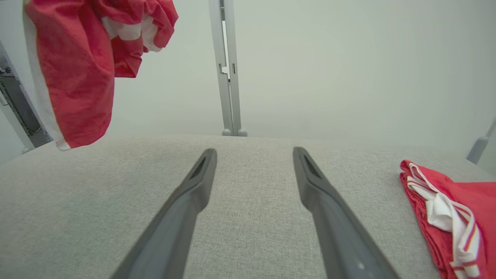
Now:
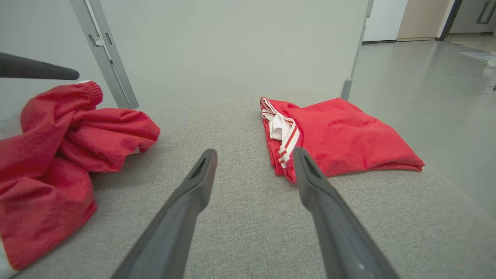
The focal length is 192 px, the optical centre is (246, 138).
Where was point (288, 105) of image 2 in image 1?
[445, 179]
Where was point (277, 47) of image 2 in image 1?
[399, 91]
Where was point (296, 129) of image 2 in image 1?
[475, 226]
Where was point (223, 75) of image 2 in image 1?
[328, 113]
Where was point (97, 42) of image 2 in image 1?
[223, 70]
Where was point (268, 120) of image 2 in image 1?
[421, 196]
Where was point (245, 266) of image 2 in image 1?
out of view
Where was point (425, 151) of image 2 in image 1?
out of view
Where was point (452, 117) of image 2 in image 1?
out of view
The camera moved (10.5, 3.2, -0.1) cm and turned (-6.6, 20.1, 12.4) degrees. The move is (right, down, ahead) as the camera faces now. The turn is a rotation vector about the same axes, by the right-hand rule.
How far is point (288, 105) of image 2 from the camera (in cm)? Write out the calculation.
Same point in image 1: (445, 179)
Lens distortion: too large to triangulate
Depth: about 35.2 cm
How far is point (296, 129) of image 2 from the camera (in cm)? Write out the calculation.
Same point in image 1: (475, 226)
Lens distortion: too large to triangulate
Depth: about 26.9 cm
